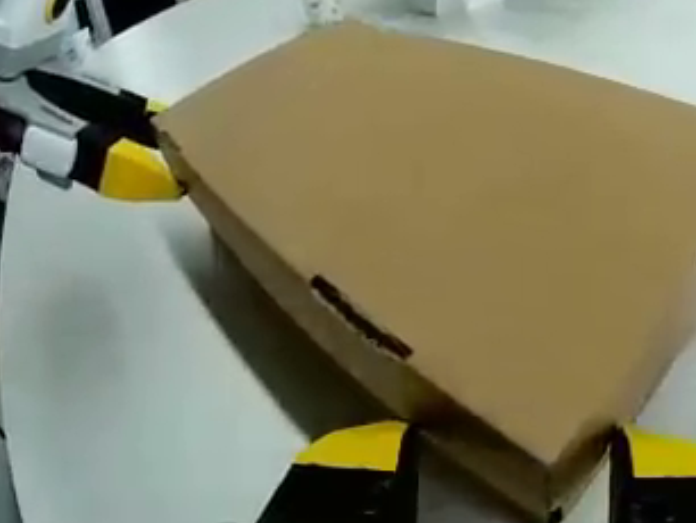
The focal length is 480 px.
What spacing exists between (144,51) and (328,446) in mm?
1038

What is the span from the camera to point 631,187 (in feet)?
0.381

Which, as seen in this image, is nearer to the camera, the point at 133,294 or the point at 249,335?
the point at 249,335

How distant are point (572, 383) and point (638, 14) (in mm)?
576

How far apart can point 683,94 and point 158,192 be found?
0.394 metres

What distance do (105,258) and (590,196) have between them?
0.359 meters

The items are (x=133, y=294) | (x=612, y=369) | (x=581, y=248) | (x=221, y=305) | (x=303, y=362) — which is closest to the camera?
(x=612, y=369)

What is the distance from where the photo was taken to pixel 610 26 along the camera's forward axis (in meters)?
0.436

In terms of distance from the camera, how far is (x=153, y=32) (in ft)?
3.434

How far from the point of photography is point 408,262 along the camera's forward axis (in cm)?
12.3

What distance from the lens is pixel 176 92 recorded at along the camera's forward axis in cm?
60.4

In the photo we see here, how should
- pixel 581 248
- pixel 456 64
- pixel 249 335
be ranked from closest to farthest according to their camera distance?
pixel 581 248, pixel 456 64, pixel 249 335

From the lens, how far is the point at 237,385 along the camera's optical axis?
236 millimetres

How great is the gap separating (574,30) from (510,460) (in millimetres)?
509

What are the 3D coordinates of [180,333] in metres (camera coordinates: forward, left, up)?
(0.274, 0.102, -0.043)

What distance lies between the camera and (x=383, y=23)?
0.587 metres

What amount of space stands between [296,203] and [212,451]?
0.436 feet

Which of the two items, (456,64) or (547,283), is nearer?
(547,283)

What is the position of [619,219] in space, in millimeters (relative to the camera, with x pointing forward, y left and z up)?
(110, -70, 10)

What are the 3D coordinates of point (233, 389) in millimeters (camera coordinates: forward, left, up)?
(235, 61, -64)

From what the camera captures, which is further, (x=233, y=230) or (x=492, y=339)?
(x=233, y=230)

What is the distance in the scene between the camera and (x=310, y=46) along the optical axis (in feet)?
0.871

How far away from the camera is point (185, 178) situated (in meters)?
0.217
